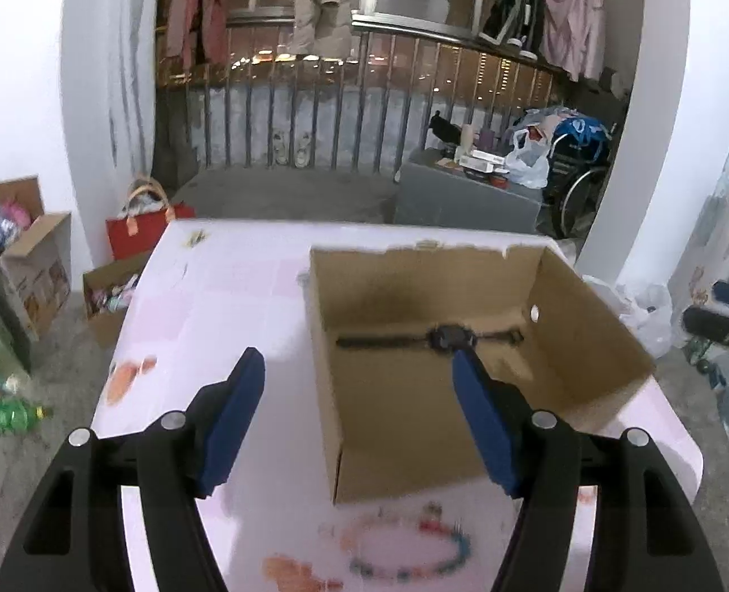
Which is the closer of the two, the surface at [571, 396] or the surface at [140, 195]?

The surface at [571, 396]

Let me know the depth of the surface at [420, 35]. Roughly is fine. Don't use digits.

One thousand six hundred seventy-six millimetres

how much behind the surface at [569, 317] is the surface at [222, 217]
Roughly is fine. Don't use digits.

One thousand two hundred forty-eight millimetres

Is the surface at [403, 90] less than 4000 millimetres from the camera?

Yes

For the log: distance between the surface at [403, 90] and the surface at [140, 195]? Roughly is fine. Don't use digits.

One thousand seven hundred four millimetres

